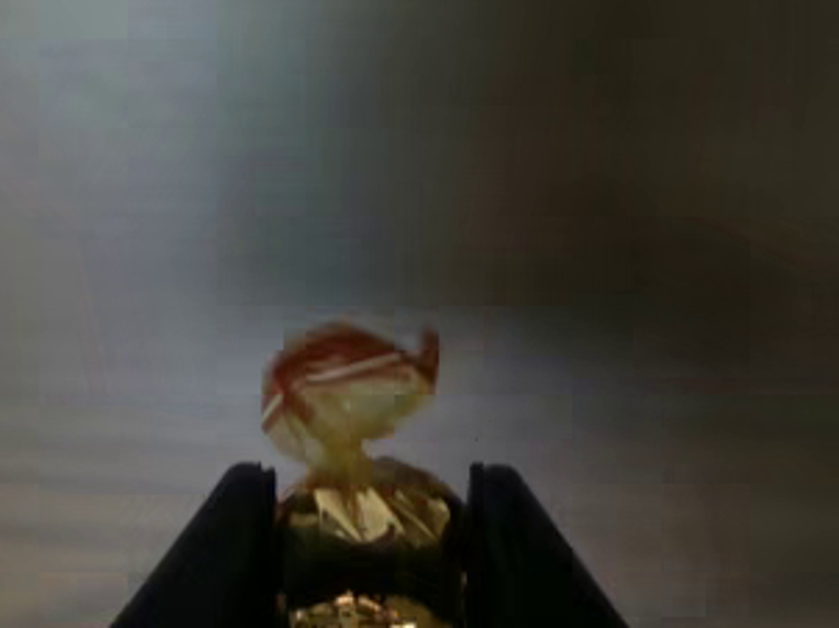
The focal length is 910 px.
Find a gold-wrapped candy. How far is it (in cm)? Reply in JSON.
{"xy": [368, 515], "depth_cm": 8.7}
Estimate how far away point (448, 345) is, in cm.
15.8
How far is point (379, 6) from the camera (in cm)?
14.5
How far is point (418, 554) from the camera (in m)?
0.086
